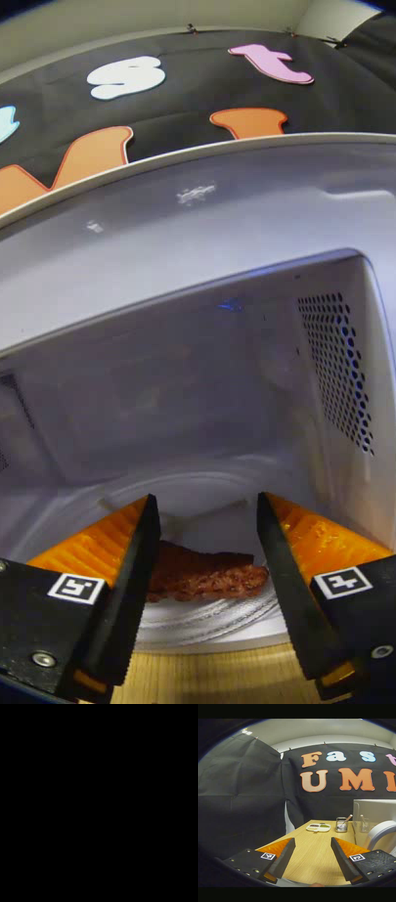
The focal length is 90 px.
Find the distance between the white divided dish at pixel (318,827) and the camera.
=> 0.632 m.
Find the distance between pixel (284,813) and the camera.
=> 1.196 m.
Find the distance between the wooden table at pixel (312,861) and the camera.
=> 0.254 m.
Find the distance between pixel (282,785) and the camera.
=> 1.215 m.
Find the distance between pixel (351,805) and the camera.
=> 0.841 m.
